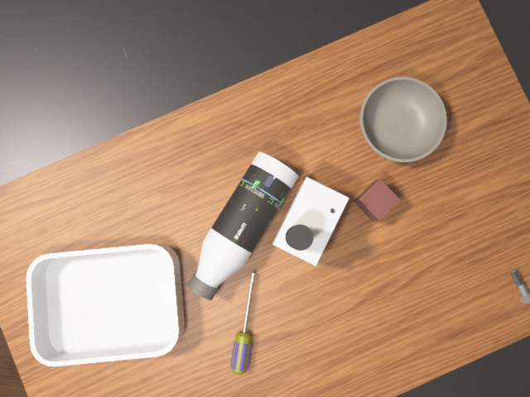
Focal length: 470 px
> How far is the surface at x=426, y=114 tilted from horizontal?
44 deg
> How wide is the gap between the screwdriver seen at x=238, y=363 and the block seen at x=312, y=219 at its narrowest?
1.4 in
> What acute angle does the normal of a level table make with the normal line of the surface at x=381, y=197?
0 deg
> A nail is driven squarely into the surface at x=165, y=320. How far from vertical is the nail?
0 deg
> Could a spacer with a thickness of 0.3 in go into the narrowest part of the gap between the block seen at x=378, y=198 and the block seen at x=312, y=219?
yes
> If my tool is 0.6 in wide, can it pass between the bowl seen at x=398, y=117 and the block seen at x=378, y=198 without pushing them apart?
yes
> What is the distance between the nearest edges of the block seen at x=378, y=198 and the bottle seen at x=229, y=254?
2.6 in
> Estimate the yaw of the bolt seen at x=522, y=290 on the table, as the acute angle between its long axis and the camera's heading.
23 deg
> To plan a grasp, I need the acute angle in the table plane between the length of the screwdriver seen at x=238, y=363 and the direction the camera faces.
10 deg
